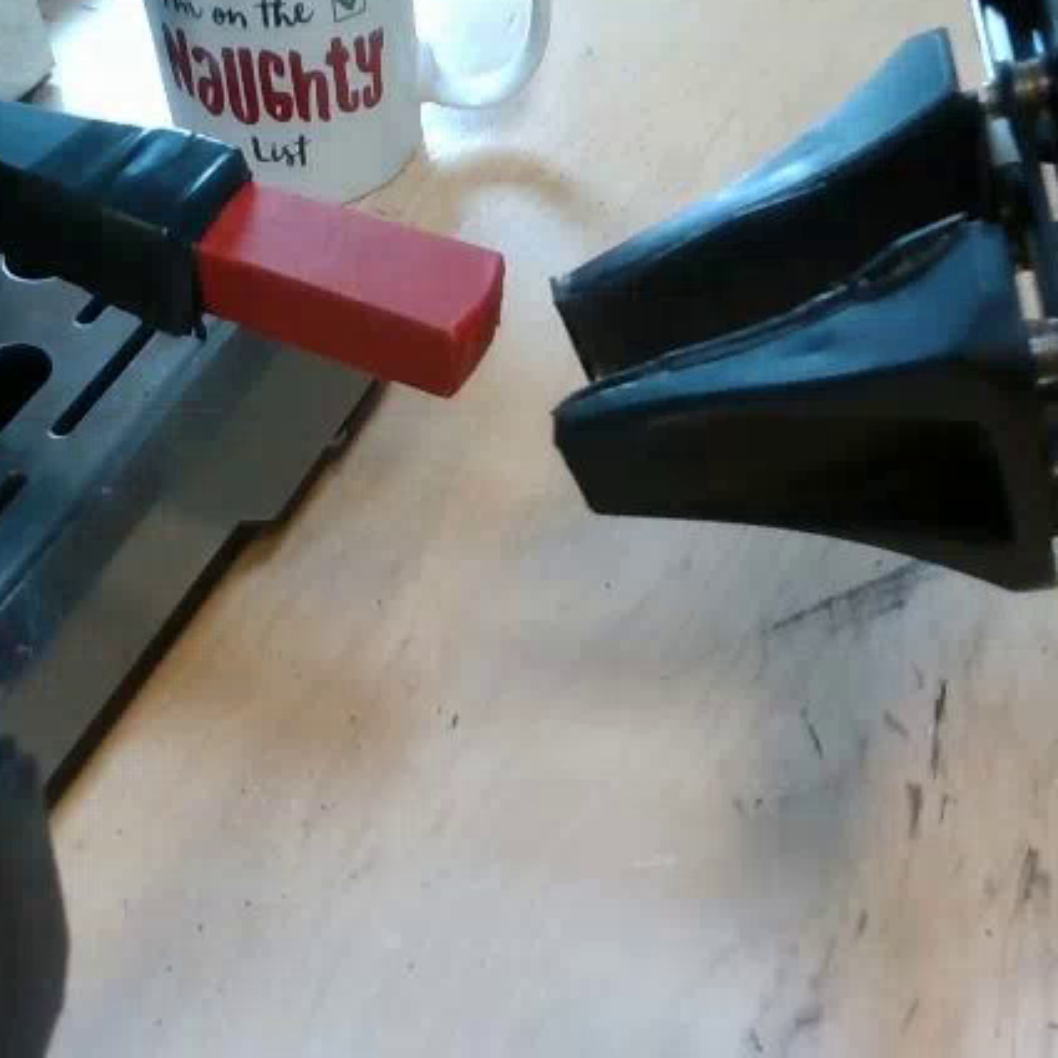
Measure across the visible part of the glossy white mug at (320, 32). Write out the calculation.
Real size ≈ 12.1 cm
Edges: (155, 32), (546, 32)
Size in the image = 546 − 155 = 391 px
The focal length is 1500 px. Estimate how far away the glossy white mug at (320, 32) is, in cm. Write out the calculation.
Distance from the camera = focal length × real size / size in the image = 1500 × 12.1 / 391 = 46.4 cm
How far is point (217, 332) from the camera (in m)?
0.366
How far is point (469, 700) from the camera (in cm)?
36.4
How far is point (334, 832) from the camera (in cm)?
34.2
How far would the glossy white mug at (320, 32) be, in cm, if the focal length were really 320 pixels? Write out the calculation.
Distance from the camera = focal length × real size / size in the image = 320 × 12.1 / 391 = 9.9 cm
